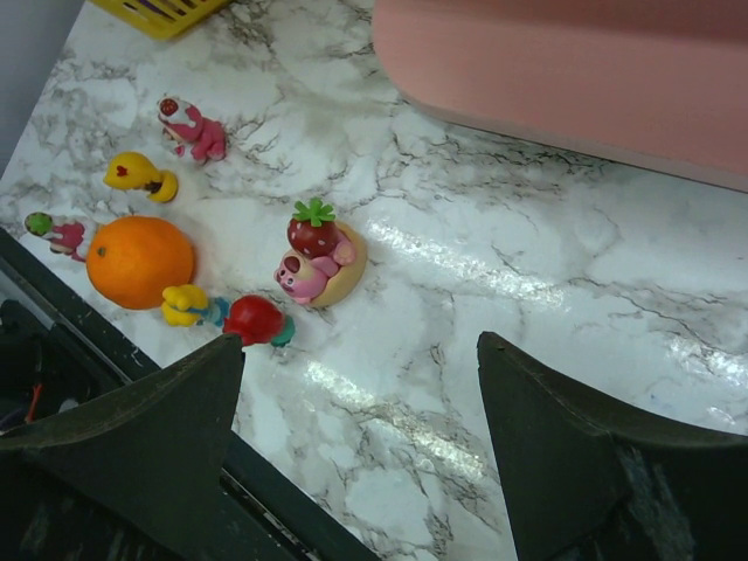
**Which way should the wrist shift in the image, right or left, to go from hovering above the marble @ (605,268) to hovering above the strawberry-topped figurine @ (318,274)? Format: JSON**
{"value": "left"}

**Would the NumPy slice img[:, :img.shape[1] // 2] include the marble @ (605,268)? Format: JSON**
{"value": "no"}

